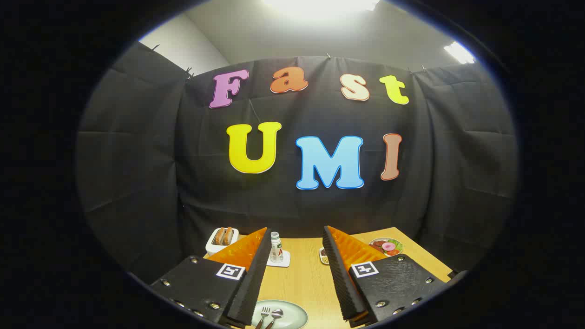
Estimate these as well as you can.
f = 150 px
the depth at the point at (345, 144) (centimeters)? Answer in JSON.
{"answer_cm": 74.3}
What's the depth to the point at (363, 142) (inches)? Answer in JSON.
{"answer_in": 29.2}
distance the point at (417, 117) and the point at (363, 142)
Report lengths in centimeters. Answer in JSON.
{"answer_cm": 48.2}
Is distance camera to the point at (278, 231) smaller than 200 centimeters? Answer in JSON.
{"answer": true}
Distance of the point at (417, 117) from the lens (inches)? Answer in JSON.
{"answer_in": 27.4}
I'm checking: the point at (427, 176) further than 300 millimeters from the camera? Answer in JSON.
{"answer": true}
